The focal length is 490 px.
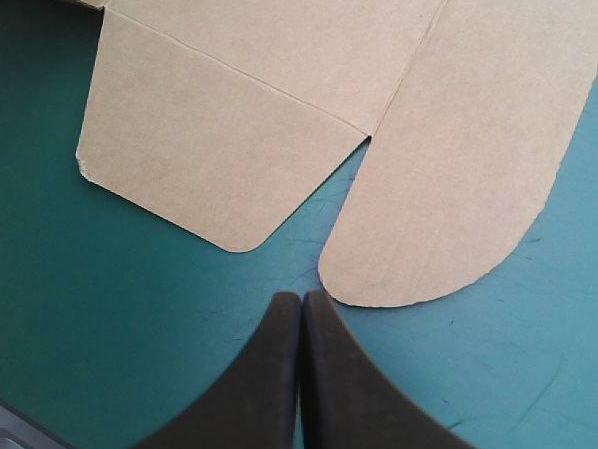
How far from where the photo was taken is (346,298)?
0.776ft

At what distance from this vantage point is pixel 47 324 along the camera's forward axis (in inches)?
10.57

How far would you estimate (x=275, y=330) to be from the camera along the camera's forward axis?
3.88 inches

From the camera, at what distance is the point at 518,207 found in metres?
0.234

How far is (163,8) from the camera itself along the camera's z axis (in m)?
0.269

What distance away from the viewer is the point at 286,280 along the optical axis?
257 millimetres

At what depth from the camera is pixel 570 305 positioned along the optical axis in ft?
0.751

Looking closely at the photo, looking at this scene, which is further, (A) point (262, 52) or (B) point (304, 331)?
(A) point (262, 52)

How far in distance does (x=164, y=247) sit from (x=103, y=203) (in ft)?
0.142

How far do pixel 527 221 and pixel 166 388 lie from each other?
198 mm

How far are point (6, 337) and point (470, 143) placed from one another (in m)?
0.260

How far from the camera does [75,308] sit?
0.885ft

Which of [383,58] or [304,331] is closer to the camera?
[304,331]

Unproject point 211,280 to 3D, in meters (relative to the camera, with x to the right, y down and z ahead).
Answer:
(-0.046, 0.030, 0.264)

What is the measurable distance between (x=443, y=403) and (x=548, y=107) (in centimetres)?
14.8

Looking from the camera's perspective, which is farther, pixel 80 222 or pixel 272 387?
pixel 80 222

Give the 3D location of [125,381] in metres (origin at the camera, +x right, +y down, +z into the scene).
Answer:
(-0.091, 0.082, 0.264)

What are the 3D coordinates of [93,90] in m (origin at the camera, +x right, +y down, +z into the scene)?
(-0.113, -0.074, 0.269)

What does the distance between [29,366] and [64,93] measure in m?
0.152

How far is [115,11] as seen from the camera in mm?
271

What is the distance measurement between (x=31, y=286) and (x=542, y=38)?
29.5cm
